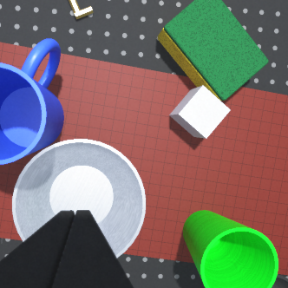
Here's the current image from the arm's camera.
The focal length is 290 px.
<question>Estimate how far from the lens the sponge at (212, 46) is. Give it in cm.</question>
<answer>28.2 cm</answer>
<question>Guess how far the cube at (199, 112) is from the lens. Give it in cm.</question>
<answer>28.5 cm</answer>
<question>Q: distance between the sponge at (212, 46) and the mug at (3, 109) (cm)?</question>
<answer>21.5 cm</answer>
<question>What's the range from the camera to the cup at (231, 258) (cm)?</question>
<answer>30.5 cm</answer>
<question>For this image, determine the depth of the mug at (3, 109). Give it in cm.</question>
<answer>28.4 cm</answer>
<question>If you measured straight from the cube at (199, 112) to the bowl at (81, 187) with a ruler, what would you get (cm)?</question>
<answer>14.2 cm</answer>
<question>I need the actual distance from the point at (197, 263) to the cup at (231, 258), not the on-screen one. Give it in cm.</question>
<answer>6.4 cm</answer>
